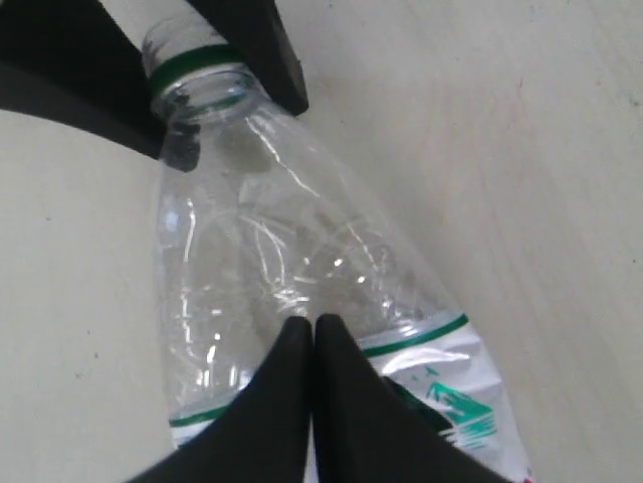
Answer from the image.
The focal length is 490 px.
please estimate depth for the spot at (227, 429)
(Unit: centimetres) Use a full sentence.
The distance between the lens and the spot at (227, 429) is 7.3 centimetres.
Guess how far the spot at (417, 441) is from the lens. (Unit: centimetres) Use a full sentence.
The range from the camera to the spot at (417, 441) is 6.9 centimetres.
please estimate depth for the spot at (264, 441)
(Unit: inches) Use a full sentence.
The spot at (264, 441) lies at roughly 2.7 inches from the camera.
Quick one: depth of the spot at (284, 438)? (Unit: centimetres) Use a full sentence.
The estimated depth of the spot at (284, 438) from the camera is 7.0 centimetres.
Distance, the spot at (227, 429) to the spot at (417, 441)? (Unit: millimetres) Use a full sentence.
The segment joining the spot at (227, 429) and the spot at (417, 441) has a length of 27 millimetres.
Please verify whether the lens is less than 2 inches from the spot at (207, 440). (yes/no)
No.
